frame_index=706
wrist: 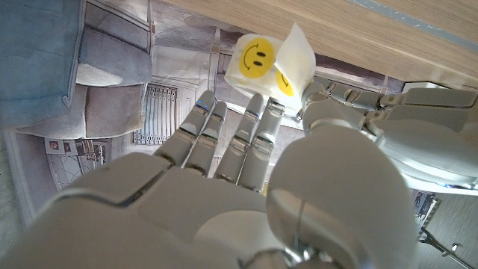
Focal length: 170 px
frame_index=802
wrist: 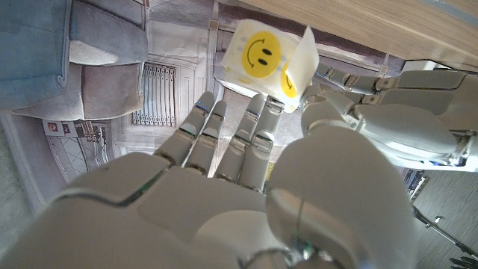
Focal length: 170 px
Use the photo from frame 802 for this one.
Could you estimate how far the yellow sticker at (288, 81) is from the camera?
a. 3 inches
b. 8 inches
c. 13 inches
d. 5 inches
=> d
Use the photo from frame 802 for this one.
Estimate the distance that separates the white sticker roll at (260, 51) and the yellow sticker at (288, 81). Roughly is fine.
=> 1 inch
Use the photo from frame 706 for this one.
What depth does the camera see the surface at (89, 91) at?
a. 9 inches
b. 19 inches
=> b
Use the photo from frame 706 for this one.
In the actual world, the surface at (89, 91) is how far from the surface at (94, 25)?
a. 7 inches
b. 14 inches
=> a
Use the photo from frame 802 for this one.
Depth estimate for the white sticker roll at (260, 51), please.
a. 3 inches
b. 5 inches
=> b
